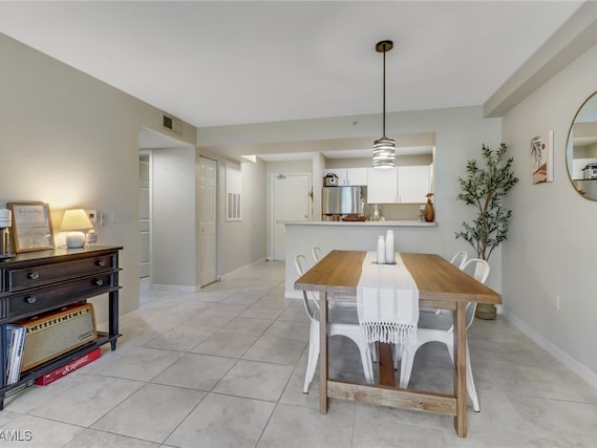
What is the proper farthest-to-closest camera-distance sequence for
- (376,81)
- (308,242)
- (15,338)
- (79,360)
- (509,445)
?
(308,242), (376,81), (79,360), (15,338), (509,445)

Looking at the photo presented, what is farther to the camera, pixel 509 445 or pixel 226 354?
pixel 226 354

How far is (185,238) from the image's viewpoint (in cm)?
463

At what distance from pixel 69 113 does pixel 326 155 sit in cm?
477

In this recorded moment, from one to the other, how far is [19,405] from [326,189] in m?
5.49

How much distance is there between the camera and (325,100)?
3.55m

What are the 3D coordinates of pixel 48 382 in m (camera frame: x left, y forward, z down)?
(1.73, 2.09, 1.10)

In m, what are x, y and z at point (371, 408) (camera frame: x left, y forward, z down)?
(-0.44, 1.85, 1.11)

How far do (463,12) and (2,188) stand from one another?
343cm

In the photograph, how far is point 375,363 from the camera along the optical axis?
242 cm

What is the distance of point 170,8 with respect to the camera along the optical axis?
1.96 metres

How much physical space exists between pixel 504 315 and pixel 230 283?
393cm

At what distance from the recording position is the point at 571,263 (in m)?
2.40

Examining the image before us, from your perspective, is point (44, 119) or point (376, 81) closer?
point (44, 119)

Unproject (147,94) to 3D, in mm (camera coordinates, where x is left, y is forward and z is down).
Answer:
(1688, 3385, -1440)

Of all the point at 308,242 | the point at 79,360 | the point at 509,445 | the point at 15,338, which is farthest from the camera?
the point at 308,242

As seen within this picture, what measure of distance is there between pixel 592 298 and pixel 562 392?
0.68 meters

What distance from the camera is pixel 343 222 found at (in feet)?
13.5

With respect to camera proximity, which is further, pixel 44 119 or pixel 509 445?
pixel 44 119

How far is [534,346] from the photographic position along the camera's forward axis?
276 cm

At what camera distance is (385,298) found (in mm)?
1660

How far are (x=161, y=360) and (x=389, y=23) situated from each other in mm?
3060

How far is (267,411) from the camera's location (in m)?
1.82
